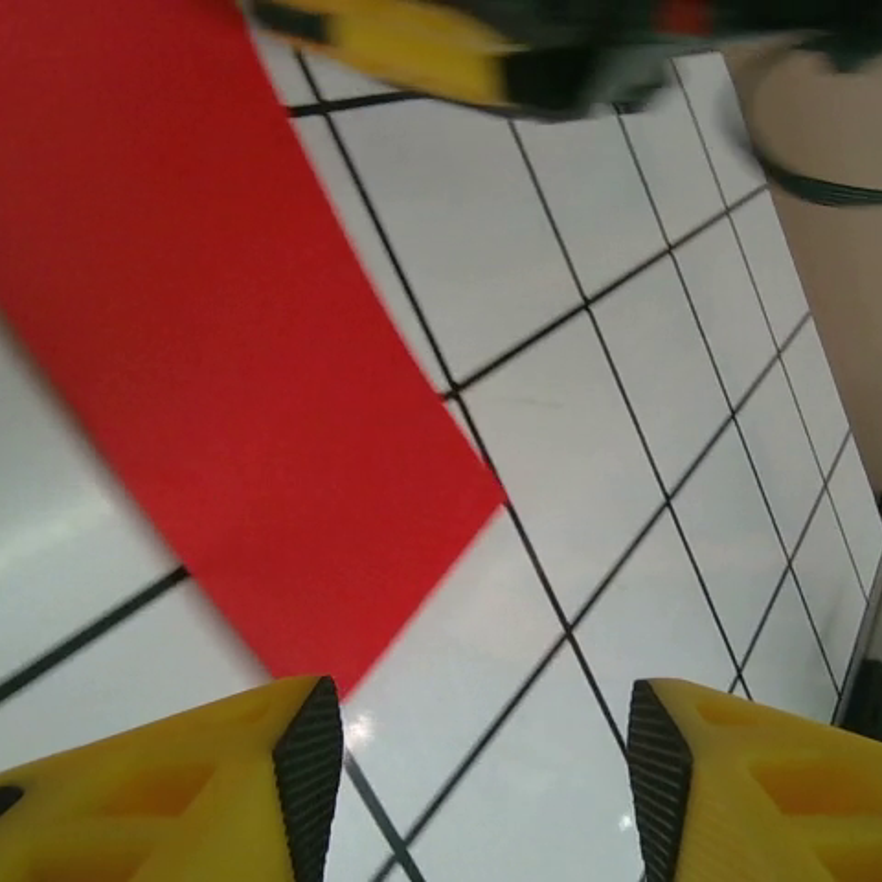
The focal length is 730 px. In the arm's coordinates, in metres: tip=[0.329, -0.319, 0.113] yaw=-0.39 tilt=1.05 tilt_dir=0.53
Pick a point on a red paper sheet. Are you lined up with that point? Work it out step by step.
Red paper sheet: pixel (100, 147)
Going straight down, the gripper lands at: (147, 692)
Gap right in the picture ≈ -0.031 m
Gap up in the picture ≈ 0.125 m
Picture right, in the arm's axes = (cos(yaw), sin(yaw)) = (cos(-0.39), sin(-0.39)) = (0.925, -0.380)
Picture up, in the arm's axes = (-sin(yaw), cos(yaw)) = (0.380, 0.925)
Move = gap right * picture right + gap up * picture up = -0.031 * (0.925, -0.380) + 0.125 * (0.380, 0.925) = (0.019, 0.127) m
New position = tip + move = (0.329, -0.319) + (0.019, 0.127) = (0.348, -0.192) m
Distance to move = sqrt(0.019^2 + 0.127^2) = 0.128 m
Lined up (within 0.02 m)? 0.128 >= 0.02, so no
